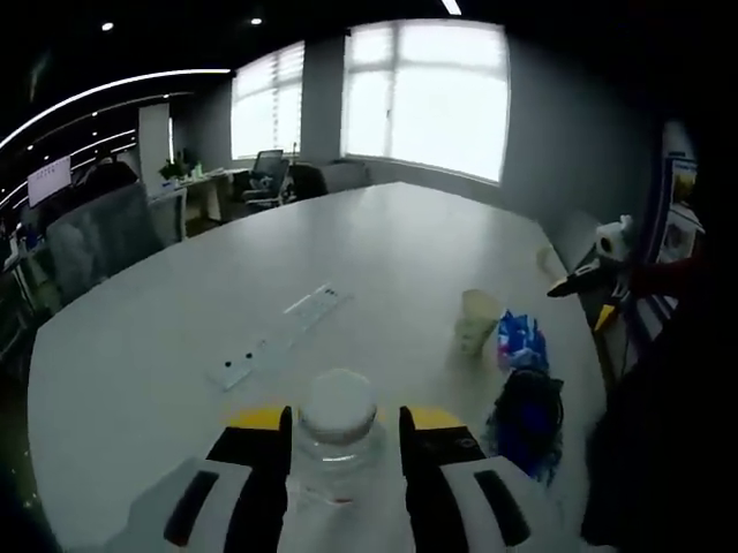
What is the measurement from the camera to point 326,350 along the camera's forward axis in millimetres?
344

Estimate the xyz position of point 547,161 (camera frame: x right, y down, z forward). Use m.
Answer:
(1.568, -1.092, 1.384)

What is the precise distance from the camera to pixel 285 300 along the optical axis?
435 millimetres

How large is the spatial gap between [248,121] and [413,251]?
406.9 cm

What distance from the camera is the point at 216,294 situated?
447 millimetres

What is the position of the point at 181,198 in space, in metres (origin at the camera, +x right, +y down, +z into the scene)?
(-0.821, -0.421, 0.828)

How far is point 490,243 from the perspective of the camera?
2.288 ft

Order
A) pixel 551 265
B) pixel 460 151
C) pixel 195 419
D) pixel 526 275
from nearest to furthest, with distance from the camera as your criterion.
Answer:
pixel 195 419 → pixel 526 275 → pixel 551 265 → pixel 460 151

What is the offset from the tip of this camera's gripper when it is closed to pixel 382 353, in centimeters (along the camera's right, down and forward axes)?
(3.2, 3.9, 21.8)

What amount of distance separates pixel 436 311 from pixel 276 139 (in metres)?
3.622

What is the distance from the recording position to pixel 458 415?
0.257 meters

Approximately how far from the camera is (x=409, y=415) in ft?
0.302

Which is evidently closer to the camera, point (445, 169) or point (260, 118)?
point (445, 169)

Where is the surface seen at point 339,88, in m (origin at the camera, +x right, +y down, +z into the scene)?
(-0.250, -2.311, 2.050)

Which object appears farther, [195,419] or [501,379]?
[501,379]

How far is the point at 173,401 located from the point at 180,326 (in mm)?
168

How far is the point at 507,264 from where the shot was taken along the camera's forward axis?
1.932 ft

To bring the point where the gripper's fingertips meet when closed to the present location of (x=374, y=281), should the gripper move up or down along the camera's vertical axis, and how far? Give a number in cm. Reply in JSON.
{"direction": "up", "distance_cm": 6.9}

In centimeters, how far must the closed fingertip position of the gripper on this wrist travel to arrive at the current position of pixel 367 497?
16.9

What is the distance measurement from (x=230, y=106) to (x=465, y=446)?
16.020ft

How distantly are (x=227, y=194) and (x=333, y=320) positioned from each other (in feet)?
10.609

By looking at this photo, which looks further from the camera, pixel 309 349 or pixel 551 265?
pixel 551 265

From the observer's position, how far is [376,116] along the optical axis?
213.7 cm

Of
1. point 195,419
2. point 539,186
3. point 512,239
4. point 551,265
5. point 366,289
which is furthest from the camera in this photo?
point 539,186

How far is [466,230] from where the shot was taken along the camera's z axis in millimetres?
754

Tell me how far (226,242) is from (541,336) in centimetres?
83.5

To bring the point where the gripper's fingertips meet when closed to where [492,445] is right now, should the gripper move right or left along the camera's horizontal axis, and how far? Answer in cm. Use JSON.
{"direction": "right", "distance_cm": 16.0}
